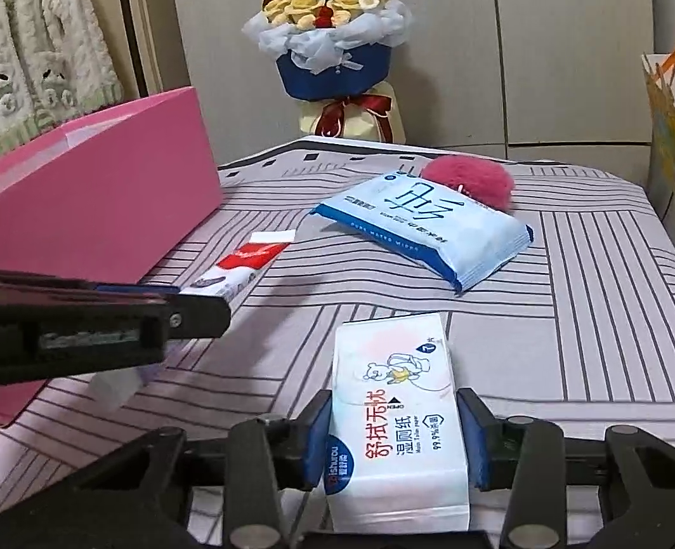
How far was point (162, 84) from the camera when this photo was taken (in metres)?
1.183

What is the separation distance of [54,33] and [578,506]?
4.475ft

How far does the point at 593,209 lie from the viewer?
0.323 m

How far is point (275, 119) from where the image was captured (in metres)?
1.052

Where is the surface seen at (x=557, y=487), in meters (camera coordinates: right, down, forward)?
(0.035, 0.034, 0.064)

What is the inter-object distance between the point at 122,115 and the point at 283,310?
295 millimetres

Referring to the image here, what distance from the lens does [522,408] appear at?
0.177 metres

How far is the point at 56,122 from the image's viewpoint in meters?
0.992

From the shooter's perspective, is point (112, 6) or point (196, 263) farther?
point (112, 6)

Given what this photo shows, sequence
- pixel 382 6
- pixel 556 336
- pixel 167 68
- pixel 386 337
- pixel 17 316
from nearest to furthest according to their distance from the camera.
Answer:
pixel 17 316 → pixel 386 337 → pixel 556 336 → pixel 382 6 → pixel 167 68

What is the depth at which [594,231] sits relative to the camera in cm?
29.4

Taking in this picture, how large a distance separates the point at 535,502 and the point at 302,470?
2.03 inches

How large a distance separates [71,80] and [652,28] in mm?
1394

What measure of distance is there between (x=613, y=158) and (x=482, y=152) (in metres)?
0.313

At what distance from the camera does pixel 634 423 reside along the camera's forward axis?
0.156 m

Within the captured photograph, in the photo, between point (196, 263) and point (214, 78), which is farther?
point (214, 78)

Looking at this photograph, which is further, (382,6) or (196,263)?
(382,6)

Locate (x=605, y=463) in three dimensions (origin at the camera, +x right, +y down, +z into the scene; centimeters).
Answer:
(5.2, 3.7, 7.6)

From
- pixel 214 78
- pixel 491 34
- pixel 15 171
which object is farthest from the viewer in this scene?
pixel 214 78

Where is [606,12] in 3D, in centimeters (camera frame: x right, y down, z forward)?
(54.4, -56.4, 76.2)

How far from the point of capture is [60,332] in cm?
10.4

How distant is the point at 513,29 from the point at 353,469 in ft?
3.219

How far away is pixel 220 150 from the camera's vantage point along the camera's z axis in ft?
3.667
